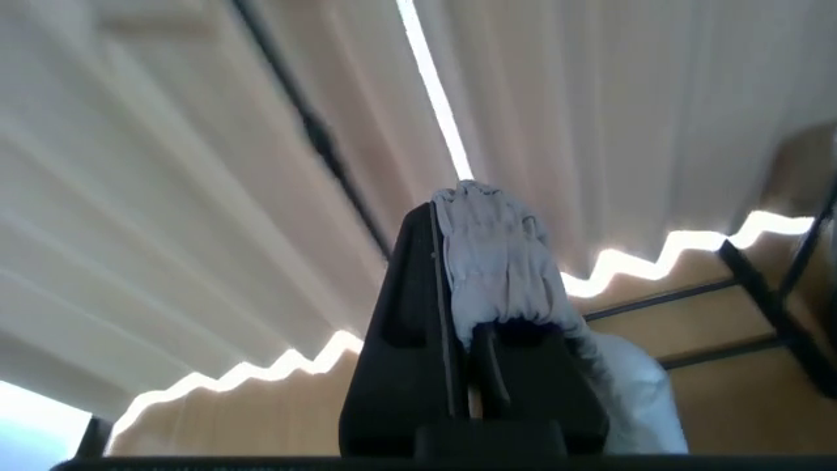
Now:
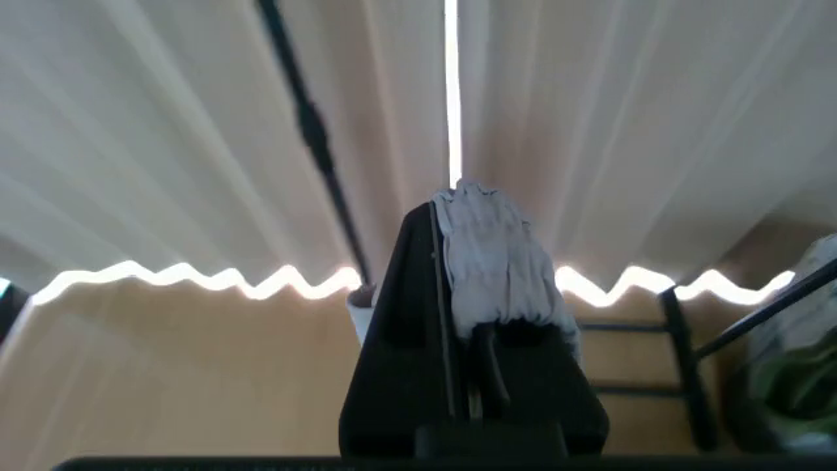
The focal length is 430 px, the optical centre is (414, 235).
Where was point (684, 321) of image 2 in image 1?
[752, 268]
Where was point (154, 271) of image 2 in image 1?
[218, 377]
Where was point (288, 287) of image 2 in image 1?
[347, 352]
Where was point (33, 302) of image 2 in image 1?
[115, 431]
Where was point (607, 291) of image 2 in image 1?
[655, 262]
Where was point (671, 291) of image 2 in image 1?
[727, 243]
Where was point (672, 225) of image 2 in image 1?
[695, 171]
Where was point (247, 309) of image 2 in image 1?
[314, 388]
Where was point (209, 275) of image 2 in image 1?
[270, 365]
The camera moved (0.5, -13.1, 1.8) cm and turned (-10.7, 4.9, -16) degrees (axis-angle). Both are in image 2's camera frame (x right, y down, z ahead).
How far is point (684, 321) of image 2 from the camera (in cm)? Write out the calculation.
Same point in image 1: (752, 268)
Lens distortion: small
With the camera's turn undone = (752, 268) rotated by (10.7, -4.9, 16) degrees = (682, 269)
Shift in y = 269 - 321 = -52 px
Pixels from centre = 269 - 235 = 34 px
Depth = (focal length * move down - pixels from centre * move ahead) / shift = (430 * (-13.1) - 34 * 1.8) / (-52) = (-5633 - 61.2) / (-52) = -5694.2 / (-52) = 109.5 cm
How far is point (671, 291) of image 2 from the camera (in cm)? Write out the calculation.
Same point in image 1: (727, 243)
Lens distortion: small
With the camera's turn undone = (727, 243) rotated by (10.7, -4.9, 16) degrees = (671, 242)
Shift in y = 242 - 291 = -49 px
Pixels from centre = 242 - 235 = 7 px
Depth = (focal length * move down - pixels from centre * move ahead) / shift = (430 * (-13.1) - 7 * 1.8) / (-49) = (-5633 - 12.6) / (-49) = -5645.6 / (-49) = 115.2 cm
